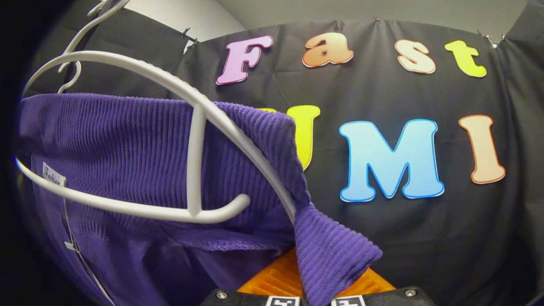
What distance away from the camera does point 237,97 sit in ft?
2.766

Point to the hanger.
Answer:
[194,164]

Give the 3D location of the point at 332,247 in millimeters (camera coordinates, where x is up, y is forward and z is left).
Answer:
(-56, 91, -28)

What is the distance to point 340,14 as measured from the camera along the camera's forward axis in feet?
5.504

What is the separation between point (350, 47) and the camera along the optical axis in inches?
28.43

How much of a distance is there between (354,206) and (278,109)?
485mm

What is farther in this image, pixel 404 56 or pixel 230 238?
pixel 404 56

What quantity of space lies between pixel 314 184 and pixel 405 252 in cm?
39.6

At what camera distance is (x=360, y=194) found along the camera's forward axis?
1.864ft

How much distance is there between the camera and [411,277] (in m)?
0.412

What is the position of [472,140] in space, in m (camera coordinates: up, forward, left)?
(0.044, 0.421, -0.653)

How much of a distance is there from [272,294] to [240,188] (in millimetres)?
70

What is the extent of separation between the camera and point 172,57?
1.018m

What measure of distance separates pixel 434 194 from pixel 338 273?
60.3 centimetres

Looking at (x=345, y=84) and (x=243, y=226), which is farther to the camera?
(x=345, y=84)

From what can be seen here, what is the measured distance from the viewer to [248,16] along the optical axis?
1905 millimetres

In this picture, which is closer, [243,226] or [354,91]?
[243,226]

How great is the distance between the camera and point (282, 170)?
109 millimetres

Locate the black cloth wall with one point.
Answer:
[540, 220]
